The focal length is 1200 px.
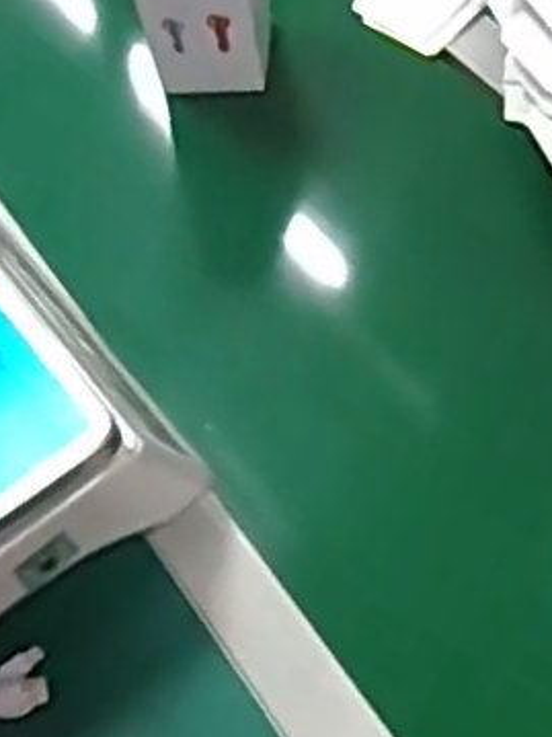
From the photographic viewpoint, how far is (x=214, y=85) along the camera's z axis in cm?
80.0

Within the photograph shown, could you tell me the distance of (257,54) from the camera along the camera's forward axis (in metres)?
0.79

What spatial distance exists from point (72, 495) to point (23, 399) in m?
0.05

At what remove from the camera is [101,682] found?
605 mm

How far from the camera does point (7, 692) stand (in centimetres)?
60.0

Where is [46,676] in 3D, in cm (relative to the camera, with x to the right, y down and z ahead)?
(-11.2, 14.9, 60.4)

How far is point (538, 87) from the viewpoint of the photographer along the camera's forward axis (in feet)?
2.33

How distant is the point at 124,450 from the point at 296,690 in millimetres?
147

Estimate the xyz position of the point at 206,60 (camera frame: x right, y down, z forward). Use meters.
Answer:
(-0.046, -0.203, 0.783)

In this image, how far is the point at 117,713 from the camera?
602mm

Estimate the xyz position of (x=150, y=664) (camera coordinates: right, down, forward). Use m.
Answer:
(-0.061, 0.145, 0.608)

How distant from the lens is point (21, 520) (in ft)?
1.77

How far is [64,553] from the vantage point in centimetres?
58.0

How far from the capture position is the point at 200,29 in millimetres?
765

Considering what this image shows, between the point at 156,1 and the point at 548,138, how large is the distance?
25.8 cm
